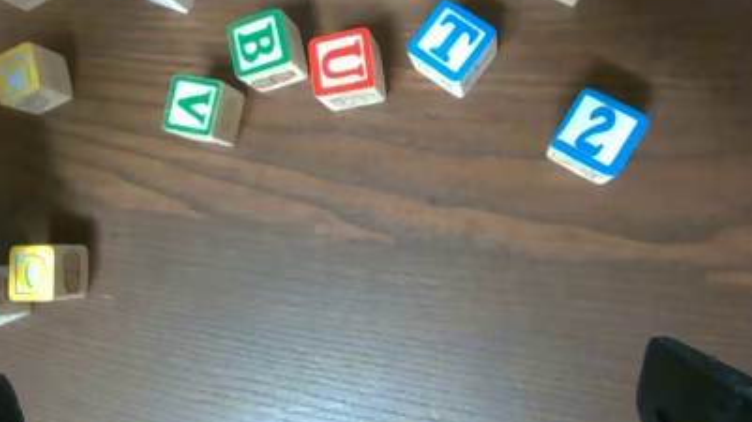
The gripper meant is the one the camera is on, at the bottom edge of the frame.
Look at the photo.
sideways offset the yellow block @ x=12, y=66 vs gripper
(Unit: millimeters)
174 millimeters left, roughly.

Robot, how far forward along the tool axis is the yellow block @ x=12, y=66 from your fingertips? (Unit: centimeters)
27.4 centimeters along the approach axis.

